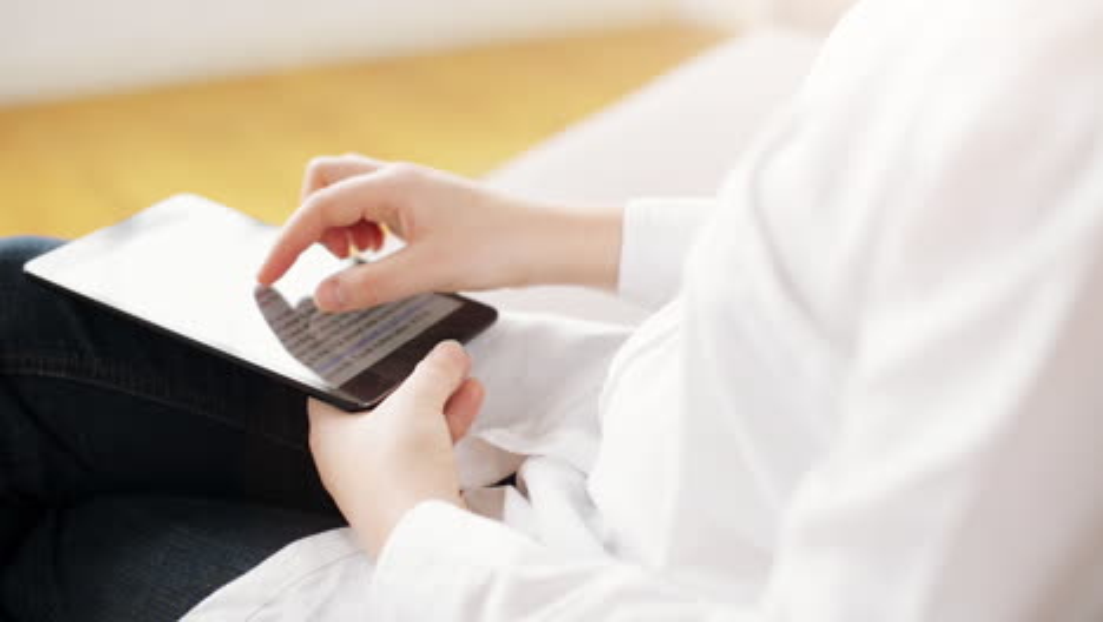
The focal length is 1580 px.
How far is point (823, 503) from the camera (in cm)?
45.0
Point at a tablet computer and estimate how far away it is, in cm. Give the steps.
Position in the image: (241, 314)
Edges: (29, 262), (477, 333)
Size in pixels = sqrt((477 - 29)**2 + (333 - 262)**2) = 454 px
Real size ~ 19.0 cm
Distance = focal length * real size / size in pixels = 1580 * 19.0 / 454 = 66.1 cm
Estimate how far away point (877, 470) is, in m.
0.443
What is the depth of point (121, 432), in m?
0.645
